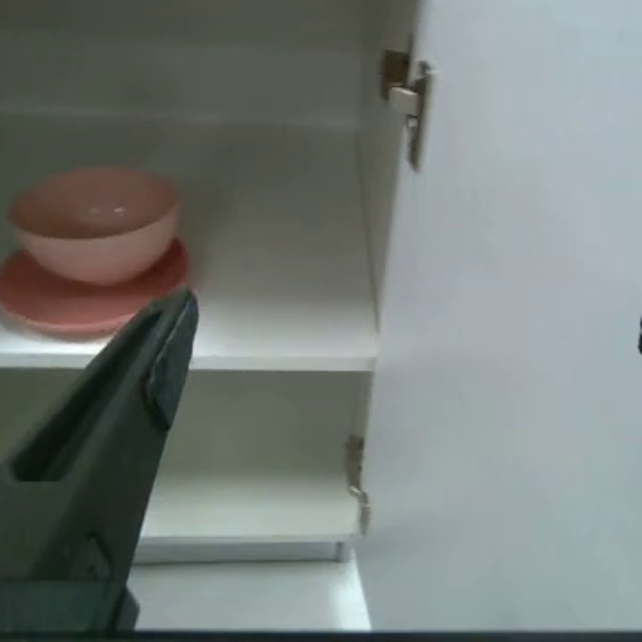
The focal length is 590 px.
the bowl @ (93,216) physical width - 13.5 centimetres
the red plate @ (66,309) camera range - 49.7 centimetres
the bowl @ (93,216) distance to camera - 56.0 centimetres
